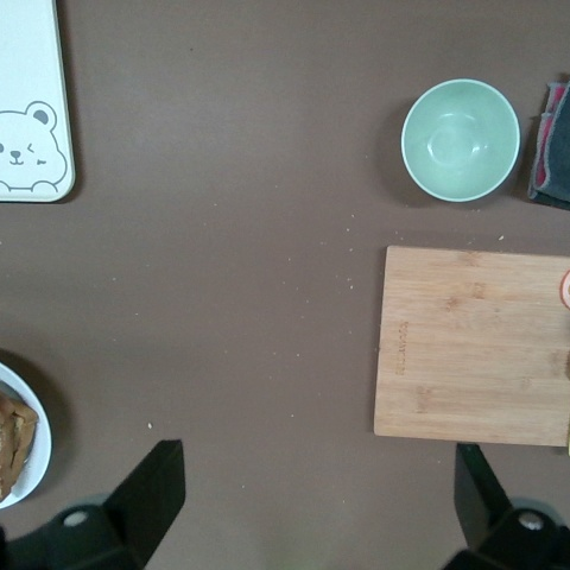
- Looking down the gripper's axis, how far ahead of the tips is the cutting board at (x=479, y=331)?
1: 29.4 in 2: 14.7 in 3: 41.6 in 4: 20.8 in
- 2
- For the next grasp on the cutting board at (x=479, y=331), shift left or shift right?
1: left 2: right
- 2
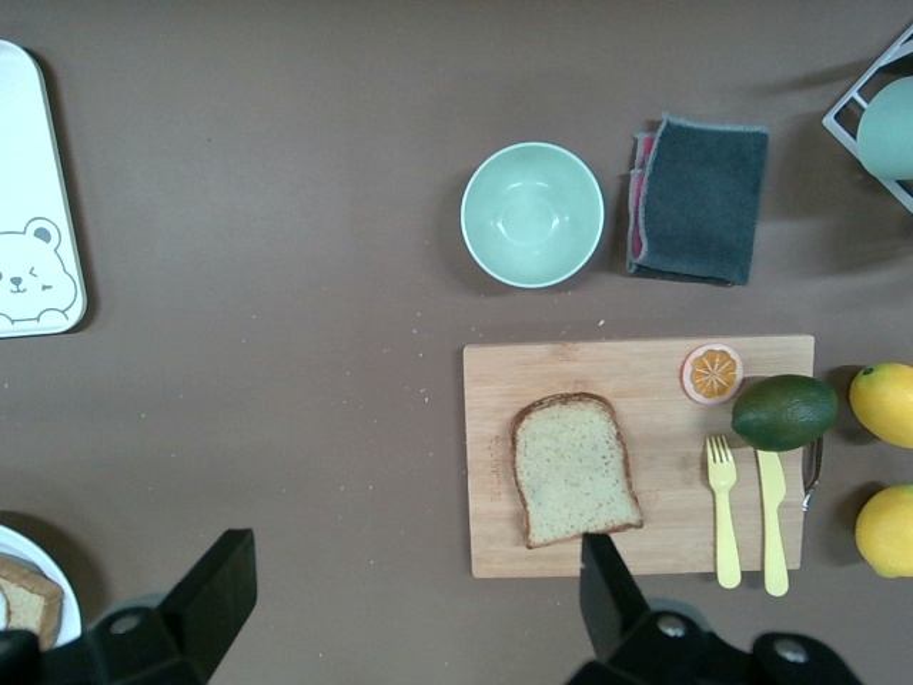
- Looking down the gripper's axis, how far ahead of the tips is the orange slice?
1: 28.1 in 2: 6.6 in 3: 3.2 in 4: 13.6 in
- 4
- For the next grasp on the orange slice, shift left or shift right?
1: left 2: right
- 2
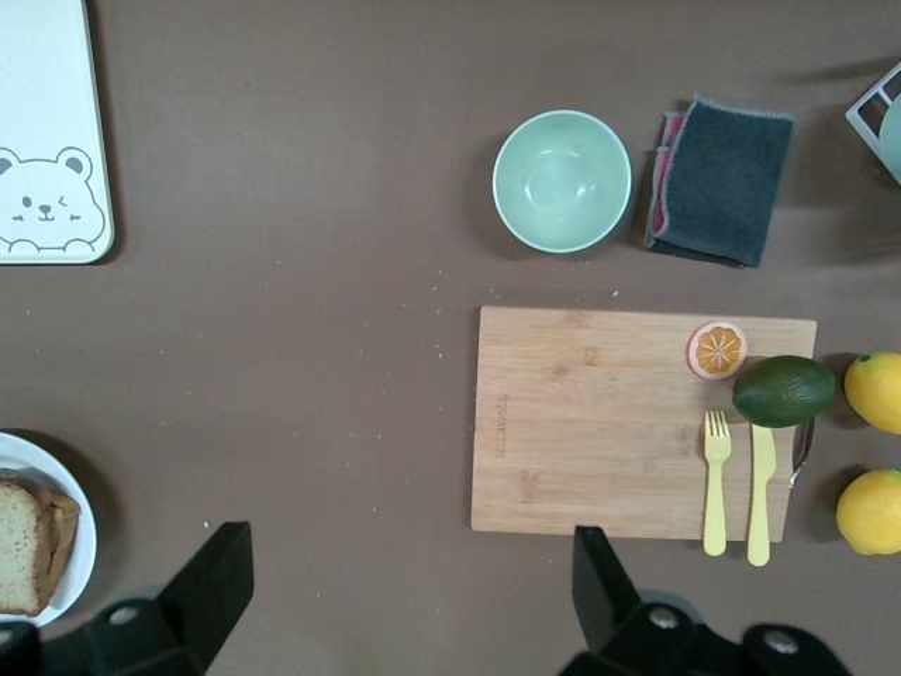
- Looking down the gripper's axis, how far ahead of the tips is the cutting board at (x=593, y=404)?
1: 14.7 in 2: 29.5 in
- 1
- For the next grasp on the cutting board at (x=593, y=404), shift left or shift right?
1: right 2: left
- 1
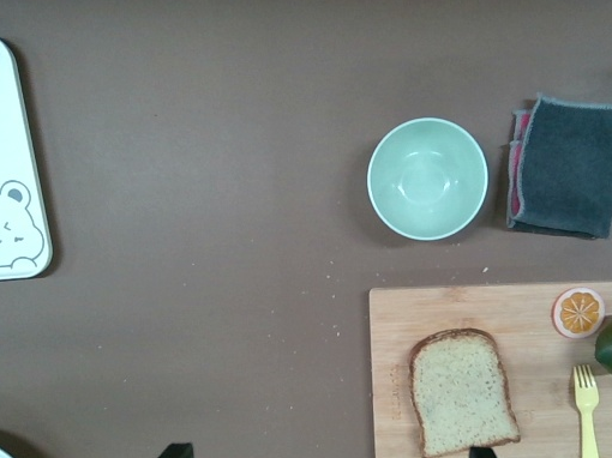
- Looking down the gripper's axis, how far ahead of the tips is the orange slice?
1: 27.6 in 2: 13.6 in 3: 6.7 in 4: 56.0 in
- 2
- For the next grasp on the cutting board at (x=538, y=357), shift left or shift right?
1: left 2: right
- 2
